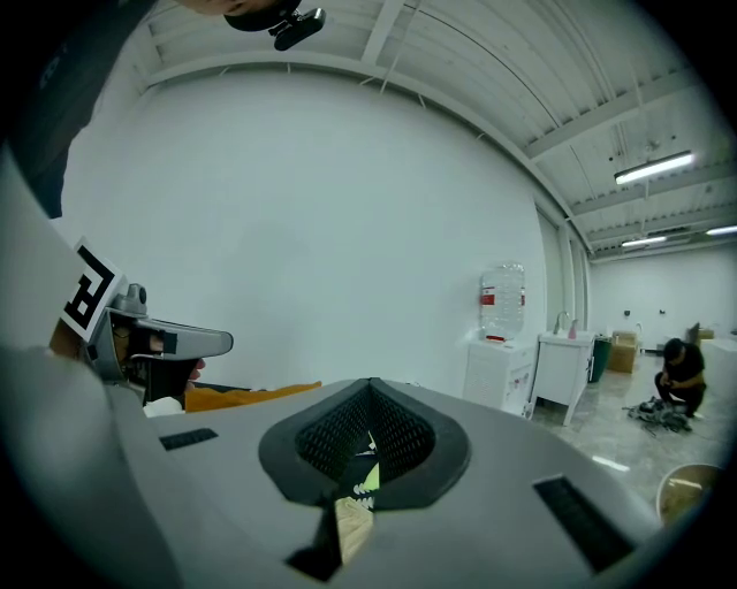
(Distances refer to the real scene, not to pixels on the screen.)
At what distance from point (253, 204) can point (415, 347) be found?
0.993 meters

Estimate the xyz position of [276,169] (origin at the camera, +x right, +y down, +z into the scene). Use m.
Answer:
(-0.428, -0.575, 0.648)

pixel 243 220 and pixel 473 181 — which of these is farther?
pixel 473 181

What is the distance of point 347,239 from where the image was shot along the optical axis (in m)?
0.743

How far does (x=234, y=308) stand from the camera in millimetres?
583

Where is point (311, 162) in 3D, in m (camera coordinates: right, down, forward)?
(-0.280, -0.635, 0.701)

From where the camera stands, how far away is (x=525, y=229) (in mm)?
1275

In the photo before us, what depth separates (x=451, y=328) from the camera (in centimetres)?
90.1

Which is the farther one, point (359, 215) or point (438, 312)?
point (438, 312)

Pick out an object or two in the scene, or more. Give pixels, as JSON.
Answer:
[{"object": "shorts", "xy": [350, 527]}]

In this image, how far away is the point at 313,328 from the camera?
681 millimetres

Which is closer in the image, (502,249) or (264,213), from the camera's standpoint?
(264,213)

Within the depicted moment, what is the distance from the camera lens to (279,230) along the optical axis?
652mm

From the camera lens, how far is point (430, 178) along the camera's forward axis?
0.921 meters

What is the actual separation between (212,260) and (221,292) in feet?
0.463

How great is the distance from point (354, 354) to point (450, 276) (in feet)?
2.165

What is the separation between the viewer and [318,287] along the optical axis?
0.696 metres

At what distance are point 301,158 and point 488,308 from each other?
1.269 m
